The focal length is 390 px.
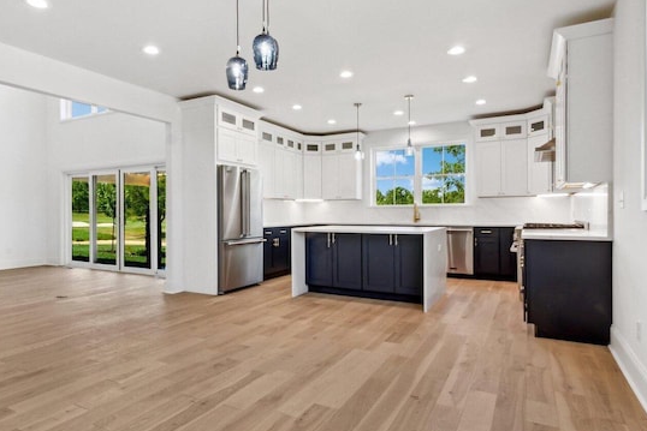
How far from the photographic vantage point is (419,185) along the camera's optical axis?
8.01 meters

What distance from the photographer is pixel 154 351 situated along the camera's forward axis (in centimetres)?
320

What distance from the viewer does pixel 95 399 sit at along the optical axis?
2.33 metres

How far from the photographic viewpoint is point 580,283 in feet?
11.5

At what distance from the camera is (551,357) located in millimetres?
3170

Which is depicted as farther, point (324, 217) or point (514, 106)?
point (324, 217)

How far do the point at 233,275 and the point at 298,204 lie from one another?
3454mm

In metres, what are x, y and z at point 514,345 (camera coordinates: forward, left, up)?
(3.46, -1.63, -1.12)

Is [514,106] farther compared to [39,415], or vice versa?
[514,106]

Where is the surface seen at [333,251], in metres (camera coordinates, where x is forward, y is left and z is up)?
(5.39, -0.13, -0.50)

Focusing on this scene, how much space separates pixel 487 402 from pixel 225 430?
1537mm

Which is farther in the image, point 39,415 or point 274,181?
point 274,181

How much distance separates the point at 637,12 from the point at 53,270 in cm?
943

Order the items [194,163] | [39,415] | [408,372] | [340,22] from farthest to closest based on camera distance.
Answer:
[194,163] > [340,22] > [408,372] > [39,415]

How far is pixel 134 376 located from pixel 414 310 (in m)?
3.09

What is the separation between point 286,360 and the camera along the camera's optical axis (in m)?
3.02

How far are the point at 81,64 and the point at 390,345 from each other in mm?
4454

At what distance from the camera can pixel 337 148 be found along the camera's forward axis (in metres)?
8.41

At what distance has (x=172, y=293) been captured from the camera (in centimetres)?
563

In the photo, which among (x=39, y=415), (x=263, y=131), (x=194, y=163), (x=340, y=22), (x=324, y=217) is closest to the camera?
(x=39, y=415)

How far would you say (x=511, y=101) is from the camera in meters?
6.25

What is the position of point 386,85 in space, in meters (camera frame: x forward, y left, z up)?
(5.41, -0.84, 1.74)

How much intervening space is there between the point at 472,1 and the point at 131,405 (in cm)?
384
